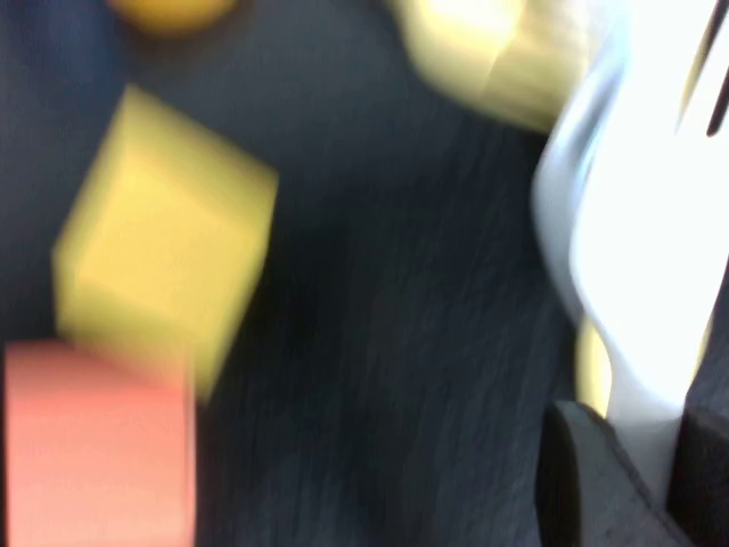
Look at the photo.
Input: Along the viewing direction, how far away is the spot at pixel (163, 418)?
Options: 33.5 cm | 16.1 cm
Output: 16.1 cm
Input: How far away does the spot at pixel (444, 246) sit from the point where this was shot?
Options: 10.8 cm | 20.5 cm | 38.6 cm | 5.7 cm
Output: 20.5 cm
Input: Can you measure the spot at pixel (163, 418) to the spot at pixel (70, 383)?
Output: 2.3 cm
Input: The spot at pixel (699, 424) further away than the spot at pixel (70, 383)?
Options: No | Yes
Output: No
Input: At what distance from the camera does the spot at pixel (376, 486) appear?
Options: 19.2 cm | 30.1 cm
Output: 19.2 cm
